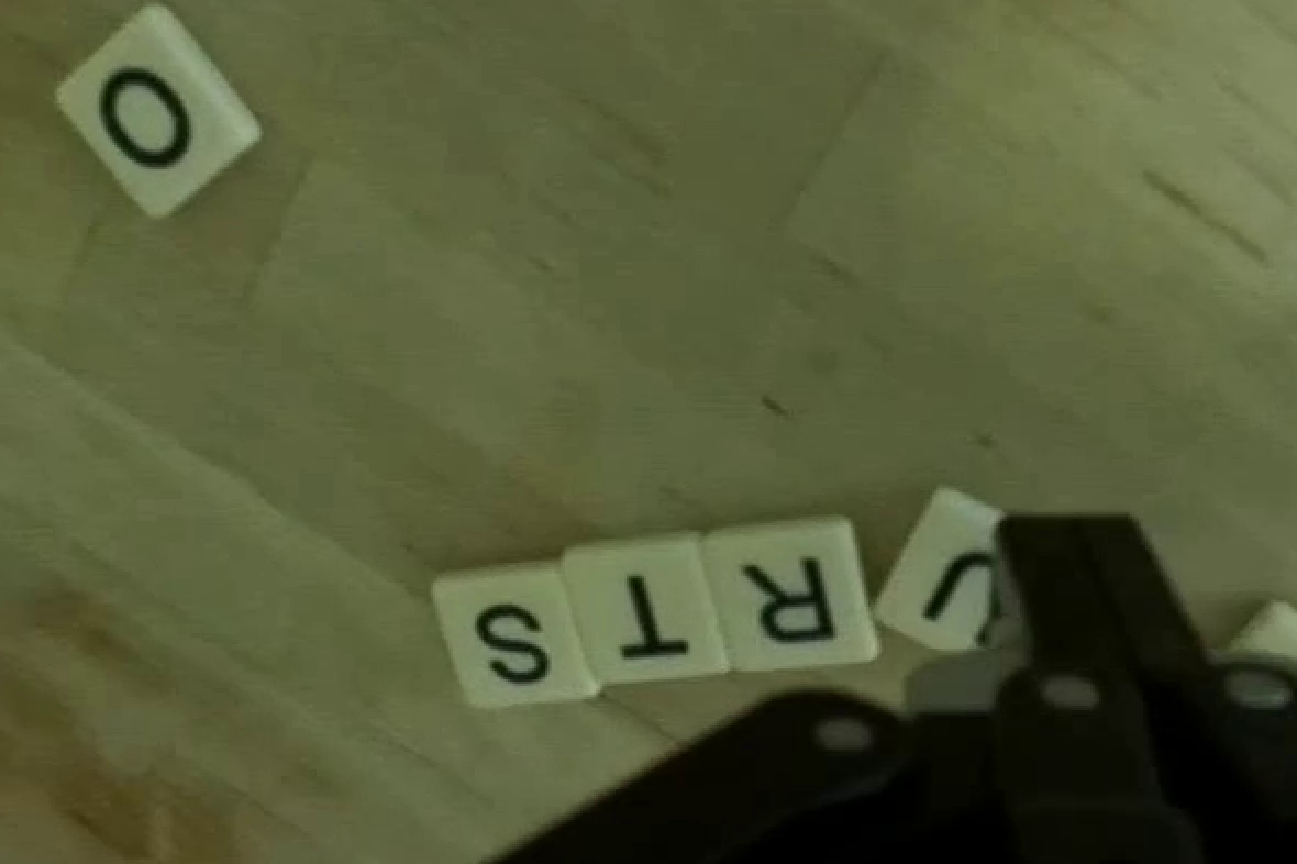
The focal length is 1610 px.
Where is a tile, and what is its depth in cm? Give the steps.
Pixel: (154, 111)
Endpoints: (104, 45), (211, 179)
Size in the image = sqrt((211 - 104)**2 + (179 - 45)**2) = 171 px
Physical size ~ 1.9 cm
Depth = focal length * physical size / size in the image = 1610 * 1.9 / 171 = 17.9 cm
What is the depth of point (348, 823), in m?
0.23
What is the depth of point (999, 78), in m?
0.17
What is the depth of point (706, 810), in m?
0.11
